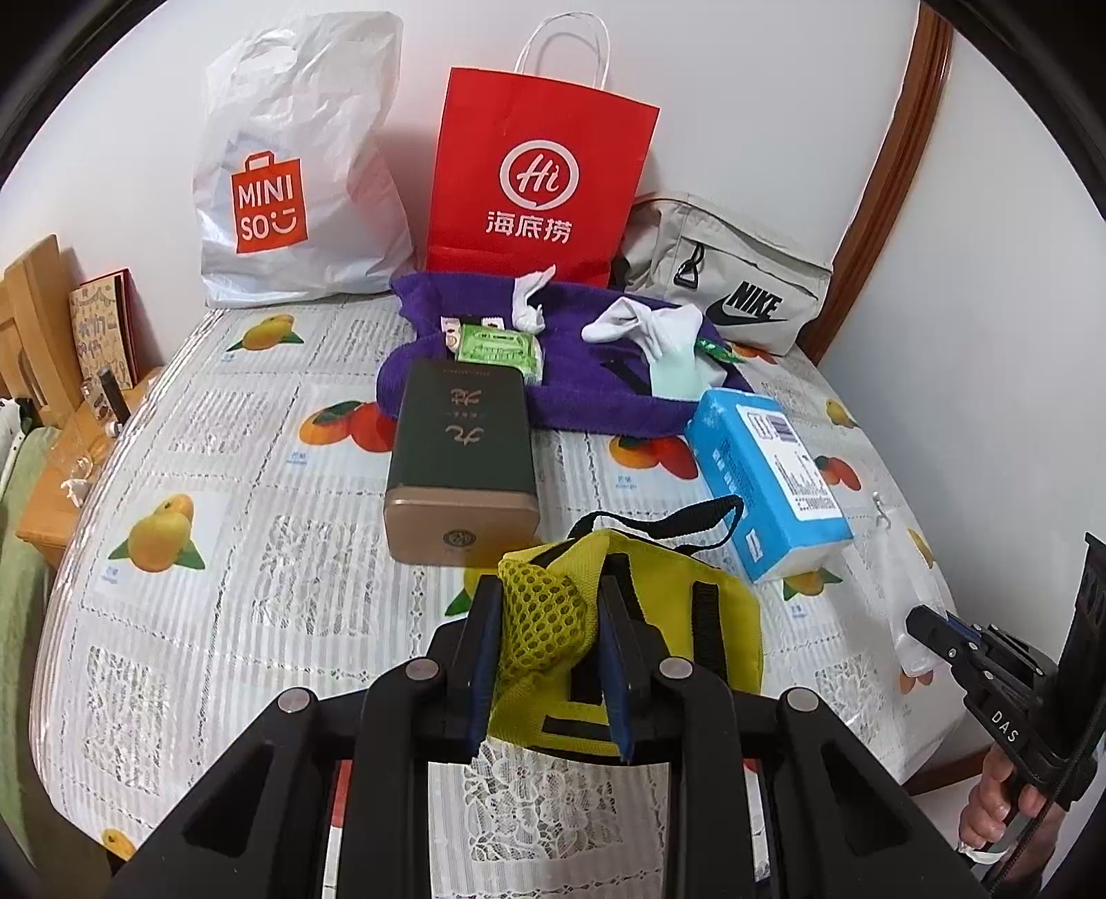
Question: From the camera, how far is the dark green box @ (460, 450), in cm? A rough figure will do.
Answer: 22 centimetres.

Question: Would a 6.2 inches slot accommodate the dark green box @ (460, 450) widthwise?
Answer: Yes.

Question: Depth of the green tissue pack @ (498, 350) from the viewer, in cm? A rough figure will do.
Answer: 34 centimetres.

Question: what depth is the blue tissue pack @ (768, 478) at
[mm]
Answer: 278 millimetres.

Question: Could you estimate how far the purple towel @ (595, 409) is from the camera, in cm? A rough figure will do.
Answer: 33 centimetres.

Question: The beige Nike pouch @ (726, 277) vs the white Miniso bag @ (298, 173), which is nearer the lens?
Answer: The white Miniso bag.

